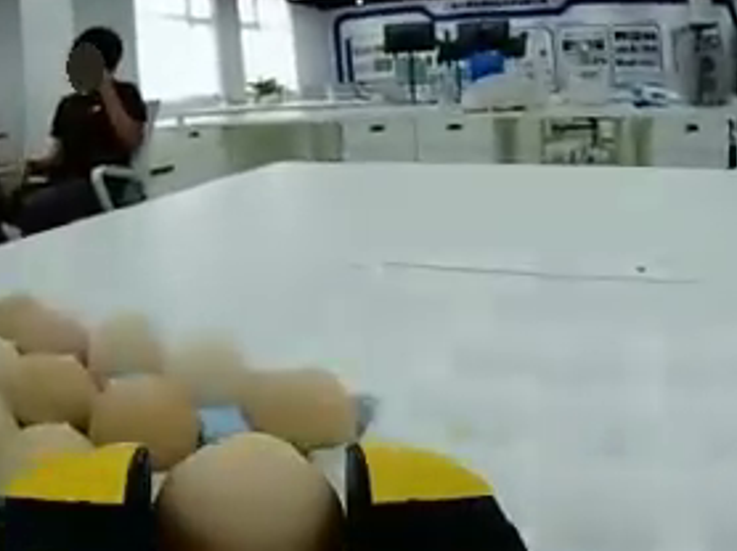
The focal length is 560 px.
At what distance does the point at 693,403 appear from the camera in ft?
0.838

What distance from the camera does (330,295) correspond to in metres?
0.437

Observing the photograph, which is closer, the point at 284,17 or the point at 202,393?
the point at 202,393

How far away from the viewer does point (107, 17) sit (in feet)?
12.563

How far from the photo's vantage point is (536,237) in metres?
0.564

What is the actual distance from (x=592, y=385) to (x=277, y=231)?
421 mm

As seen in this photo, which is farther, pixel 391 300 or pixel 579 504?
pixel 391 300

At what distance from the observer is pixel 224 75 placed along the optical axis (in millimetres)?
5312

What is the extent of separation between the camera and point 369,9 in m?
5.509

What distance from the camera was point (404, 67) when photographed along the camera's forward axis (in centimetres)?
552.0

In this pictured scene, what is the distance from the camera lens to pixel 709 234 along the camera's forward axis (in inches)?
20.79

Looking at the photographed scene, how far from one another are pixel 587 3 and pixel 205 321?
6.218 metres

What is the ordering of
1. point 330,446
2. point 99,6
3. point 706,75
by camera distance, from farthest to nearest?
1. point 99,6
2. point 706,75
3. point 330,446

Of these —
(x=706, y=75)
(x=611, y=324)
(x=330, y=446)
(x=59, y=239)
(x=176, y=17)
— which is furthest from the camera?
(x=176, y=17)

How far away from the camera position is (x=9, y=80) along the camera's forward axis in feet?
13.541

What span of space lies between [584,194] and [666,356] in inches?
18.60

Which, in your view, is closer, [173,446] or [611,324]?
[173,446]

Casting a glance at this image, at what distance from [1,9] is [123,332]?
5.468 meters

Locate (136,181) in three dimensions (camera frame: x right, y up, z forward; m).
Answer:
(-0.907, 0.361, 2.046)

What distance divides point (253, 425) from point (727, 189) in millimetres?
808

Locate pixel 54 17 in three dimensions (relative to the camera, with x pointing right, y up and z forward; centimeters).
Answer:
(-240.0, 199.2, 351.4)

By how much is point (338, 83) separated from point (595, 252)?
5.596m

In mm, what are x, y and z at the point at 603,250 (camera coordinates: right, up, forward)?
(227, 17, 507)
